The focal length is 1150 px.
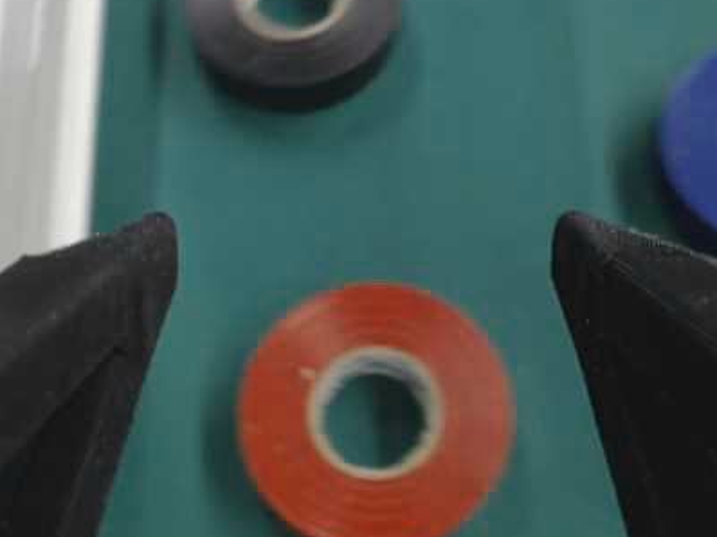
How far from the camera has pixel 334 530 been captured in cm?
30.7

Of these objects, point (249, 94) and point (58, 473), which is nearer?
point (58, 473)

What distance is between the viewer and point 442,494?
0.310 metres

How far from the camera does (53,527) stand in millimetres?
129

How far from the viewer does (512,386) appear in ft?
1.116

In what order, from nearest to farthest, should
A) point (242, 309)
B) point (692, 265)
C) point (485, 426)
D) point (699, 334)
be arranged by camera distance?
point (699, 334) → point (692, 265) → point (485, 426) → point (242, 309)

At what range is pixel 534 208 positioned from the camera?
0.361 metres

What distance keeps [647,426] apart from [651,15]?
0.915 ft

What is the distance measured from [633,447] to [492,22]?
0.885 feet

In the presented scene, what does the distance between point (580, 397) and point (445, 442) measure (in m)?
0.049

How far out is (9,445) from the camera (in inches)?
4.50

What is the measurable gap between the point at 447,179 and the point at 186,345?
9.7 cm

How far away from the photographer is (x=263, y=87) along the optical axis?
0.355m

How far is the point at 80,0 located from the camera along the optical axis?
1.092ft

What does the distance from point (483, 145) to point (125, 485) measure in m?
0.152

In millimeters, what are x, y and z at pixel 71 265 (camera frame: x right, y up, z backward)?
(-34, 0, -135)

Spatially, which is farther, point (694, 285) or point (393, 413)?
point (393, 413)

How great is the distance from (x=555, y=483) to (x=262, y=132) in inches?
5.54

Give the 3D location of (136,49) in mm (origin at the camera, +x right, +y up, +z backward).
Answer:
(-74, 73, -376)

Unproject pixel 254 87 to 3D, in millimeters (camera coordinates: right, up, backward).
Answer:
(-32, 57, -357)

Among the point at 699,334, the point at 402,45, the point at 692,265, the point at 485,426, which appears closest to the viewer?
the point at 699,334

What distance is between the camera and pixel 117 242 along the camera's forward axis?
0.478 feet

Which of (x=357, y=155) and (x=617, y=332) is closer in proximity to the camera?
(x=617, y=332)
